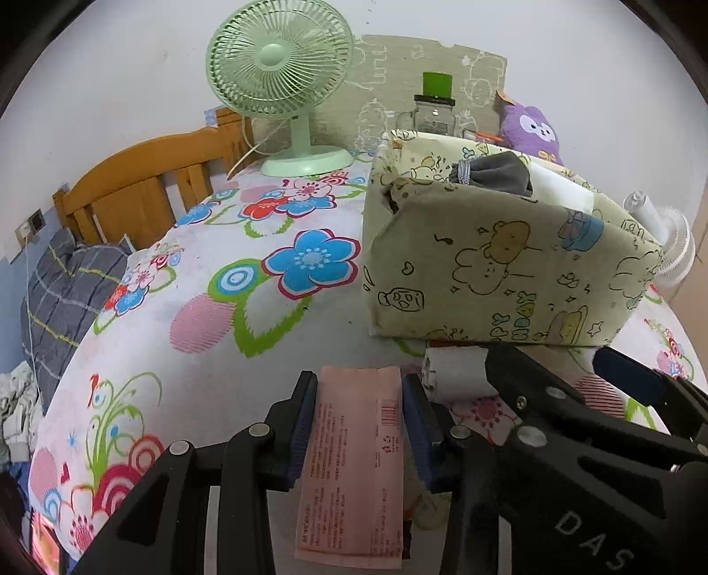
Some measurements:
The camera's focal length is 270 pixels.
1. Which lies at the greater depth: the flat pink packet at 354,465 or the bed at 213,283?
the bed
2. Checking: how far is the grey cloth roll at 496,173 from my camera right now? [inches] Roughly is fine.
5 in
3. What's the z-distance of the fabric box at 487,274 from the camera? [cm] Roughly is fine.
12 cm
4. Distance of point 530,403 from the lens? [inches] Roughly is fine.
3 in
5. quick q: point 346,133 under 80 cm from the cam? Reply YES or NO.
YES
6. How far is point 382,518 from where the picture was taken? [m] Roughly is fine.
0.08 m
